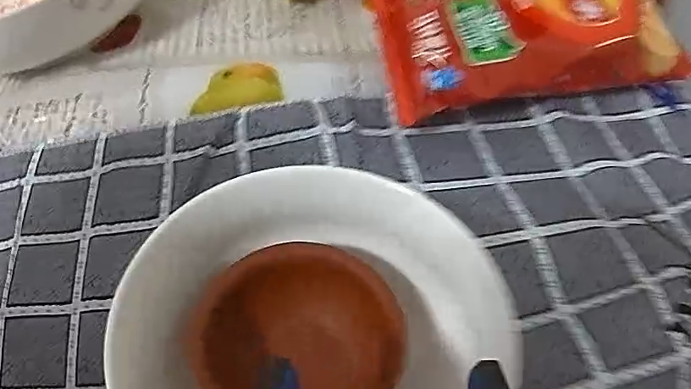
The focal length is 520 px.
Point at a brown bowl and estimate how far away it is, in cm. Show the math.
Location: (313, 305)
Edge pixels: (196, 303), (400, 371)
Size in pixels = sqrt((400 - 196)^2 + (371 - 303)^2) = 215 px
Actual size ≈ 7.2 cm
Distance from the camera = focal length * actual size / size in pixels = 520 * 7.2 / 215 = 17.4 cm
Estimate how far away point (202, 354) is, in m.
0.161
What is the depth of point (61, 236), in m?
0.220
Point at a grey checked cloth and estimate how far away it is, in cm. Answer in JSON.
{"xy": [591, 202], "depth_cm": 25.0}
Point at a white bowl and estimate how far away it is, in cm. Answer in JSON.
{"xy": [22, 25], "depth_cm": 23.3}
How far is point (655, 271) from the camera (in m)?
0.216
